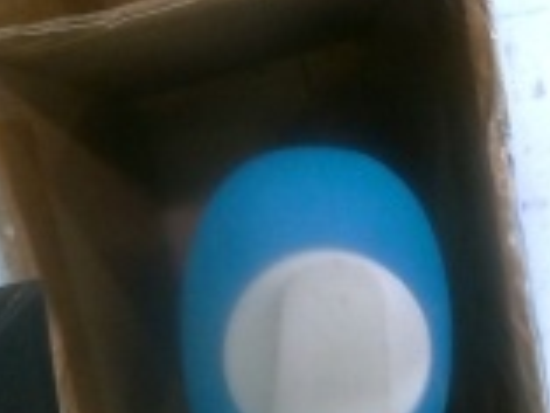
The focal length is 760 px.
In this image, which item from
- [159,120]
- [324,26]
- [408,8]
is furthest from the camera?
[159,120]

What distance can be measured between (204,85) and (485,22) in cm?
17.0

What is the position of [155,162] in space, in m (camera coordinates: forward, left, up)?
(0.303, 0.046, 0.017)

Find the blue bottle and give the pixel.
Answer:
(320, 344)

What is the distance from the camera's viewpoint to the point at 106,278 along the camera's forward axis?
197mm

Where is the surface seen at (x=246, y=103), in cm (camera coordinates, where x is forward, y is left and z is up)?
(30.5, 1.1, 4.0)

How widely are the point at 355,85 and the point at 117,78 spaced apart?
10.6 centimetres

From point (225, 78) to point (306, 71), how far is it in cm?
3.2

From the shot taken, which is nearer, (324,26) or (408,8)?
(408,8)

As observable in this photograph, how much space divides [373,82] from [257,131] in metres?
0.050

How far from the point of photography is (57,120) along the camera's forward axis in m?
0.194

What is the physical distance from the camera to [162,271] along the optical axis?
27.0 centimetres

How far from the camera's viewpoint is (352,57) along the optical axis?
0.299 metres

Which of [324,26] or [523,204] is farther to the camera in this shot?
[523,204]

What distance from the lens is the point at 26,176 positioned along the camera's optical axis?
0.523 feet

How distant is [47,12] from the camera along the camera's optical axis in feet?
0.696

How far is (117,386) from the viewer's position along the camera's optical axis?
17.6 cm

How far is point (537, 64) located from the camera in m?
0.307
